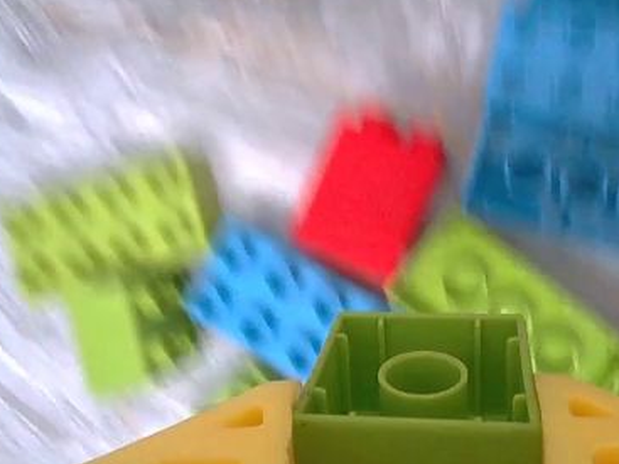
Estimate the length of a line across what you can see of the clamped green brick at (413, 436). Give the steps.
Real size ≈ 2.9 cm
Edges: (292, 434), (541, 440)
Apparent size = √((541 - 292)² + (440 - 434)²) = 249 px
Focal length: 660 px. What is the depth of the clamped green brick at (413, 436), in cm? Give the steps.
Depth = focal length · real size / apparent size = 660 · 2.9 / 249 = 7.7 cm
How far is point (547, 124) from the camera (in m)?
0.185
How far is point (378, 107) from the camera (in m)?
0.212
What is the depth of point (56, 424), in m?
0.221
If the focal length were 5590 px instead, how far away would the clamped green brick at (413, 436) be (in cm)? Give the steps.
Depth = focal length · real size / apparent size = 5590 · 2.9 / 249 = 65.1 cm
